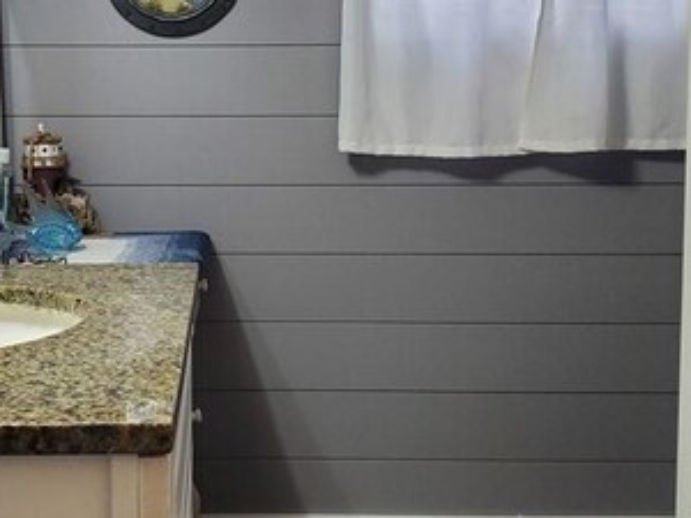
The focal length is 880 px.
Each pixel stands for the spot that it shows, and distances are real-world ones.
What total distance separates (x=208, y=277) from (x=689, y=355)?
5.24 ft

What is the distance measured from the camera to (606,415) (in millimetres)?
2659

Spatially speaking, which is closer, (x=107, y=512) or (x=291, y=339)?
(x=107, y=512)

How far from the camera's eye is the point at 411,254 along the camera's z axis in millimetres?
2530

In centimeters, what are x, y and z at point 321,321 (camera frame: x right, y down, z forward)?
(-7, 17, 252)

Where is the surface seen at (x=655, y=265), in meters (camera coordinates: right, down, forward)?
(0.85, 0.01, 2.60)

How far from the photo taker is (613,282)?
260cm

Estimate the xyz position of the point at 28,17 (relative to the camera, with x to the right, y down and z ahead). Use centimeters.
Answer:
(-87, -67, 229)

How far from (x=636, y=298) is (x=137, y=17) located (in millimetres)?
1600

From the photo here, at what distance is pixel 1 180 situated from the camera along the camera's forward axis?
2094 millimetres

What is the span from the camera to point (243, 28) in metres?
2.37

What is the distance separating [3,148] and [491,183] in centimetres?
135

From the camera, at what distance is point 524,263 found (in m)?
2.57

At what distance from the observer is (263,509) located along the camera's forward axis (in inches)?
101

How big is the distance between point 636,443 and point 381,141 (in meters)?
1.13

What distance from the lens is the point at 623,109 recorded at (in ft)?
8.16

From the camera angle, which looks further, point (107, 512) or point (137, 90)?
point (137, 90)

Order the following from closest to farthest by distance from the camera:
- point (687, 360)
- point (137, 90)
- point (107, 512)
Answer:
1. point (107, 512)
2. point (687, 360)
3. point (137, 90)

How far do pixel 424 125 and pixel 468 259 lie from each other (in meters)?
0.40

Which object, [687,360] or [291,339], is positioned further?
[291,339]

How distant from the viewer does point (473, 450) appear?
8.64 feet

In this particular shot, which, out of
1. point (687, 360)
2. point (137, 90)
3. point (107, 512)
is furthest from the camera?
point (137, 90)

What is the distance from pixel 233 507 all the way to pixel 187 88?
1198mm
